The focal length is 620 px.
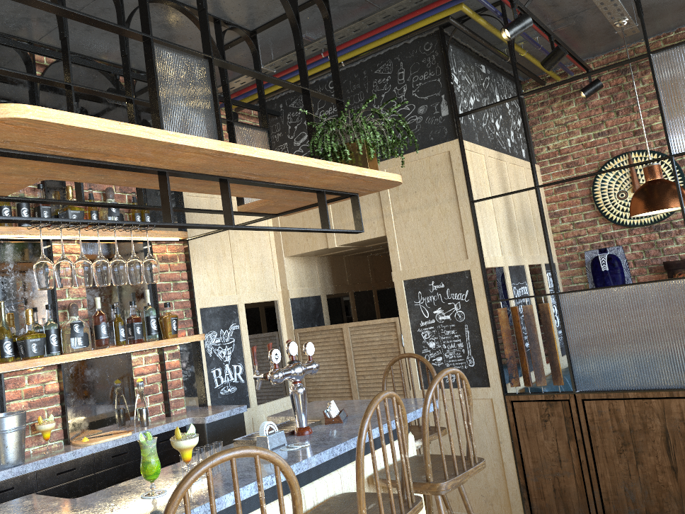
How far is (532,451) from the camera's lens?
159 inches

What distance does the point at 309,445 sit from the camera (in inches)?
101

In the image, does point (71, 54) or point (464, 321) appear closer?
point (71, 54)

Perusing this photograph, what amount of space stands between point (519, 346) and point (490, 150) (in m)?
1.50

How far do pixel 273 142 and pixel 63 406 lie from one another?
2734mm

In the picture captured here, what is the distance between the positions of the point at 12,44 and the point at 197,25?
102 cm

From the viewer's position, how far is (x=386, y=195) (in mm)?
4569

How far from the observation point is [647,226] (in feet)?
17.4

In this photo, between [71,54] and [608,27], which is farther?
[608,27]

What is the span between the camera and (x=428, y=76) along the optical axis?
4.40 meters

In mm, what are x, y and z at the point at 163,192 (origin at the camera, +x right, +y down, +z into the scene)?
(-692, -251, 2357)

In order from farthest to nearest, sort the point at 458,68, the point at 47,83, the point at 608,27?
the point at 608,27 > the point at 458,68 > the point at 47,83

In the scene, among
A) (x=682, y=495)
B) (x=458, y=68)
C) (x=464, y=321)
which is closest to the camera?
(x=682, y=495)

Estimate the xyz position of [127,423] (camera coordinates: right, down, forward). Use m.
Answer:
(-1.30, 1.01, 3.68)

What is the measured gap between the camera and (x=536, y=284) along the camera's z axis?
5119 millimetres

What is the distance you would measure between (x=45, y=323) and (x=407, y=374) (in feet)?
8.06

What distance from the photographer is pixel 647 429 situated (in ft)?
12.2

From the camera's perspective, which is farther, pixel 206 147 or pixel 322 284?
pixel 322 284

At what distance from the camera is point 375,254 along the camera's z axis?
6.16m

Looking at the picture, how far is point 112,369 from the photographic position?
3660 millimetres

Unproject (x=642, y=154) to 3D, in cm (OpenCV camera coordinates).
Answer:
(239, -82, 528)

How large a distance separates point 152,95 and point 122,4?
3.18 ft

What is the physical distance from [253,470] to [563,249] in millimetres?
4146
